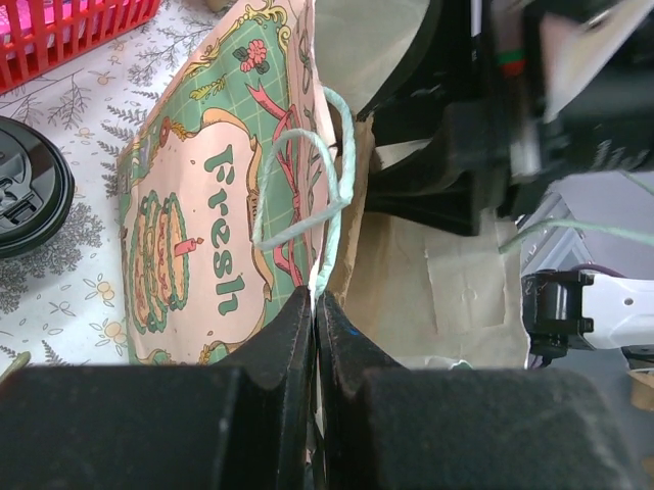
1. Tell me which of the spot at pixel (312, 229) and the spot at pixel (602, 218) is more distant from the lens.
the spot at pixel (602, 218)
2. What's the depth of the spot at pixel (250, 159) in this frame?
approx. 18.6cm
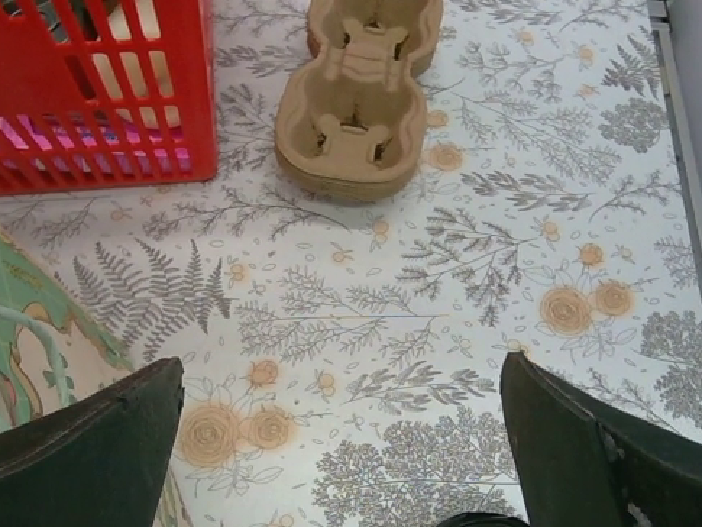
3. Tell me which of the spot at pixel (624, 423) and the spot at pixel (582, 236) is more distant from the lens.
the spot at pixel (582, 236)
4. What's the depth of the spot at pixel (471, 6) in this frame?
approx. 56.0cm
